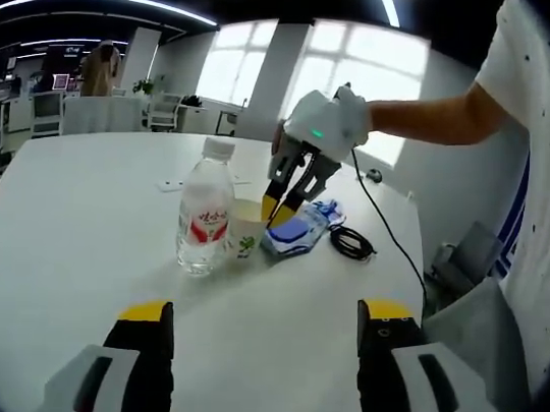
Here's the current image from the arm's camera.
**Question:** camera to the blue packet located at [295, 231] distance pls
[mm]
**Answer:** 439 millimetres

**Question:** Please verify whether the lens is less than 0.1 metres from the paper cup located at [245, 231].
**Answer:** No

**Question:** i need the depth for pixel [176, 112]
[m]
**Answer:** 2.870 metres

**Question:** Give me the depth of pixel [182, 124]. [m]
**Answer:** 3.032 metres

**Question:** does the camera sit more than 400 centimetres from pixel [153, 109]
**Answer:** No

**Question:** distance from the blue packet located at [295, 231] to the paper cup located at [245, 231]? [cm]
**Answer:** 17.9 centimetres

